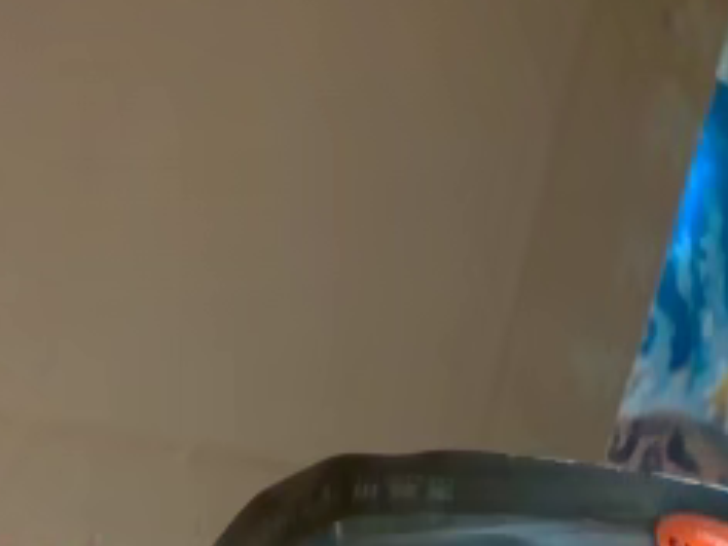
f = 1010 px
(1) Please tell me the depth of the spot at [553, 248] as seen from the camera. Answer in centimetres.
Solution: It's roughly 91.0 cm from the lens.
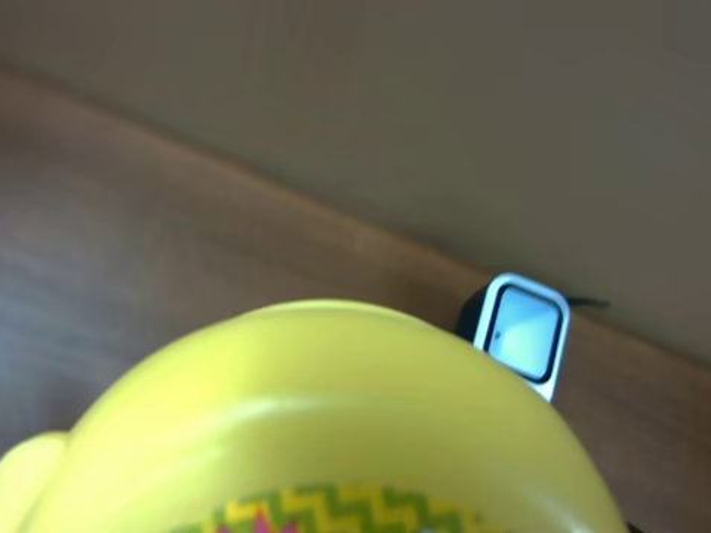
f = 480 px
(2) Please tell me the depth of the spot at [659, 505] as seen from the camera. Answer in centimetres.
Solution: It's roughly 49.9 cm from the lens.
